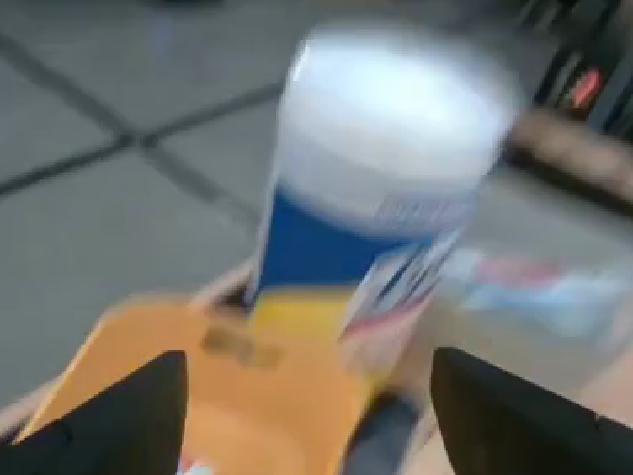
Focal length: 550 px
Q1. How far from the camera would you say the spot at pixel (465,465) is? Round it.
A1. Roughly 9cm from the viewpoint.

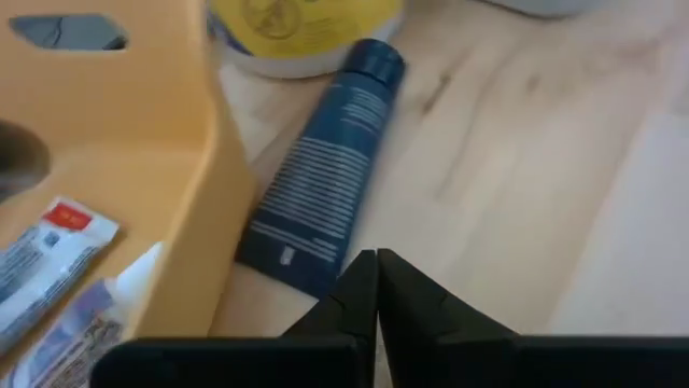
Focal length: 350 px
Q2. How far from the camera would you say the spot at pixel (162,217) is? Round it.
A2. Roughly 15cm from the viewpoint.

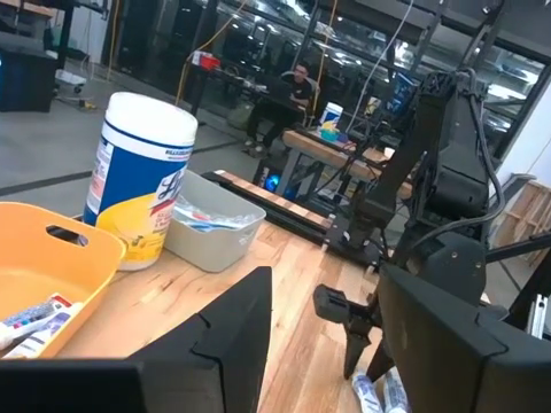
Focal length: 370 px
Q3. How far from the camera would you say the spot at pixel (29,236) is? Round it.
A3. Roughly 41cm from the viewpoint.

